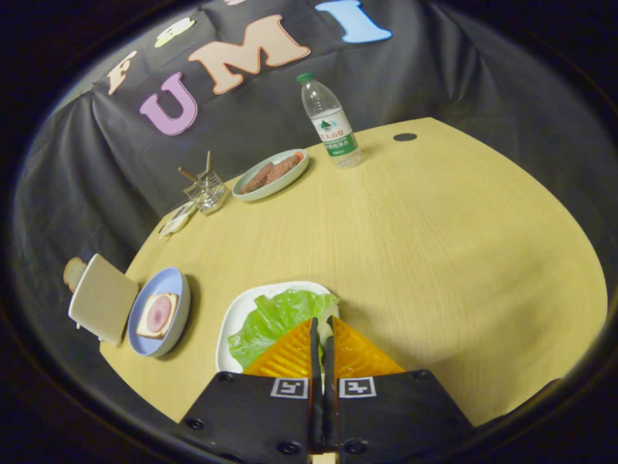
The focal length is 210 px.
Looking at this photo, what's the depth of the blue plate at (174,287)? Give it in centimeters. ~34.6 cm
How far is the spot at pixel (158,258) from where the picture was taken? Give it in centimeters. ~52.5 cm
Looking at this photo, what's the depth of the white tray at (234,319)? Give it in centimeters. ~22.8 cm
Is the greens at (273,319) more distant from the camera than 40 cm? (Y/N) N
The greens at (273,319) is how far from the white tray at (234,319)? Give it in centimeters. ~8.3 cm
Estimate the real-world distance between the green dish at (270,175) and the table at (437,258). Give it in centimeters. ~43.8 cm
Say which is nearer to the lens: the table at (437,258) or the green dish at (270,175). the table
The spot at pixel (280,212) and the spot at pixel (248,259): which of them is farther from the lens? the spot at pixel (280,212)
